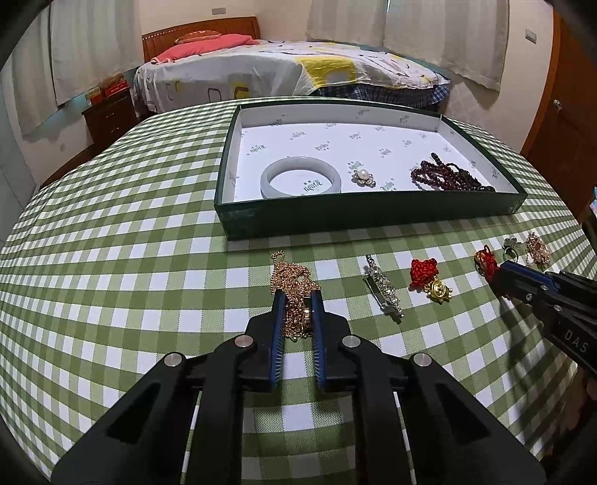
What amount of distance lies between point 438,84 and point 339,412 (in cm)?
169.7

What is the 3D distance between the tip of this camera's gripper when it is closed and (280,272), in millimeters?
23

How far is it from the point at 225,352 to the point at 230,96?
0.790 m

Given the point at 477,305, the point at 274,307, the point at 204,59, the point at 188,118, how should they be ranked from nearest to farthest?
the point at 274,307 → the point at 477,305 → the point at 188,118 → the point at 204,59

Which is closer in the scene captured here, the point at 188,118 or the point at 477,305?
the point at 477,305

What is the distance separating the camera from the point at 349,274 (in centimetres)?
14.6

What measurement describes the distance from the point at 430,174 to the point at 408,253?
0.112 metres

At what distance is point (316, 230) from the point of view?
165 mm

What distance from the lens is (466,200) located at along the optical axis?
0.522ft

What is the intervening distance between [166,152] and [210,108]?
0.236 metres

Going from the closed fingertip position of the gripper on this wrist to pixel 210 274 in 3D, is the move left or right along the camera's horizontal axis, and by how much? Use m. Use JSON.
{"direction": "left", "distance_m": 0.058}

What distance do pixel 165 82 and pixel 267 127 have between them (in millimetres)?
1233

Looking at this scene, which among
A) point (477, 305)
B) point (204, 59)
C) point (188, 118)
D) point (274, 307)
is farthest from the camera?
point (204, 59)

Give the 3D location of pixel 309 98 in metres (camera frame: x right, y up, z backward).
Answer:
(0.024, 0.320, -0.446)

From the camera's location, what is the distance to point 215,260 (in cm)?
15.0

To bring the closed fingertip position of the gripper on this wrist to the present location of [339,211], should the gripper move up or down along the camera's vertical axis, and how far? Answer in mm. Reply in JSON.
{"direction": "up", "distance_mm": 54}

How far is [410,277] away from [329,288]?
0.190 feet

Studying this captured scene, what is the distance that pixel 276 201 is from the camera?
135mm

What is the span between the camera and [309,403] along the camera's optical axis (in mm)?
95

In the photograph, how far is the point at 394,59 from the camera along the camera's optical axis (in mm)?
1007

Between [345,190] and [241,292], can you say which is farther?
[345,190]

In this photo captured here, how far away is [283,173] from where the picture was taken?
211 mm

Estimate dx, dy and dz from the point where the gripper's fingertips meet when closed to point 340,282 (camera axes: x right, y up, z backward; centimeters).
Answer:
(2.6, 0.8, -1.1)

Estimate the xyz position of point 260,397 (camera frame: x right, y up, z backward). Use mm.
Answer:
(-19, -80, -96)

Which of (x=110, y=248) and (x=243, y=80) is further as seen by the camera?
(x=243, y=80)

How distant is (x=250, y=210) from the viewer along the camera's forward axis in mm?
138

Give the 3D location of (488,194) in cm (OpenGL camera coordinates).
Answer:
(17.6, 4.3, -15.7)
